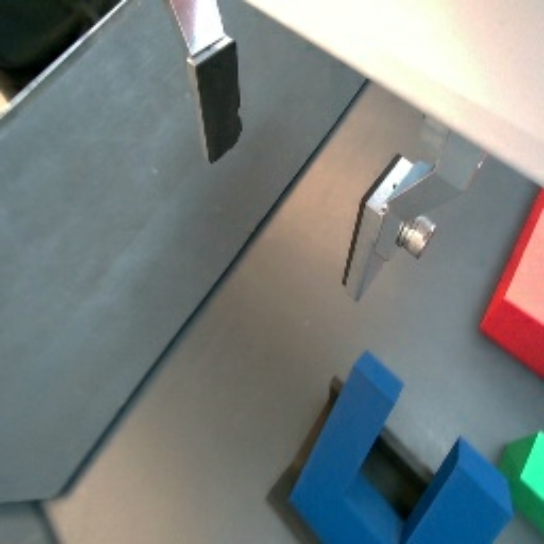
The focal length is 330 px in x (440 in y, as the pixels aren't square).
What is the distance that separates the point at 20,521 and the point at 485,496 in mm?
359

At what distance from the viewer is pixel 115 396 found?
315 mm

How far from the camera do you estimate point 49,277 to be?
292mm

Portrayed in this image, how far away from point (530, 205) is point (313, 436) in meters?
0.289

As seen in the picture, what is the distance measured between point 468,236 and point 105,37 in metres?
0.386

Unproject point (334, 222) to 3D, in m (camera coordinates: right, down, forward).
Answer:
(0.076, -0.041, 0.368)

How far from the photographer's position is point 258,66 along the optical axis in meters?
0.370

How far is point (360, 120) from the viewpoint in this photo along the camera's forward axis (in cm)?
41.7

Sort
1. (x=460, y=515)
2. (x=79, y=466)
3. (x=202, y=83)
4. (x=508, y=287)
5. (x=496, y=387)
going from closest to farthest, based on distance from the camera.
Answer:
(x=202, y=83), (x=460, y=515), (x=508, y=287), (x=496, y=387), (x=79, y=466)

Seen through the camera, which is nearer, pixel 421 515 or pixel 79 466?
pixel 421 515

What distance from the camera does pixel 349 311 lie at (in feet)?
1.078

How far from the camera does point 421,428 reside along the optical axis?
0.924 ft

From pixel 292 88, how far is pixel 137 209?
0.674 feet

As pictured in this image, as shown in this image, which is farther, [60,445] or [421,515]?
[60,445]

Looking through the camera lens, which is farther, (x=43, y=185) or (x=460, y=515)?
(x=43, y=185)

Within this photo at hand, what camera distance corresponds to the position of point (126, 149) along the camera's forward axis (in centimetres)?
31.6

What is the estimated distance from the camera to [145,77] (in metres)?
0.322

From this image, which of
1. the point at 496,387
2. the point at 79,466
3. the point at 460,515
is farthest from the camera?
the point at 79,466

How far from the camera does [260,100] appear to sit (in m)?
0.371

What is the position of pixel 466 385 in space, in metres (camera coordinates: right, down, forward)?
(0.176, 0.075, 0.289)

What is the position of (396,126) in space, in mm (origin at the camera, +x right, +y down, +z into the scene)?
(160, -134, 404)

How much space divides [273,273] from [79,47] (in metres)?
0.244

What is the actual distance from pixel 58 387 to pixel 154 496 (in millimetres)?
113
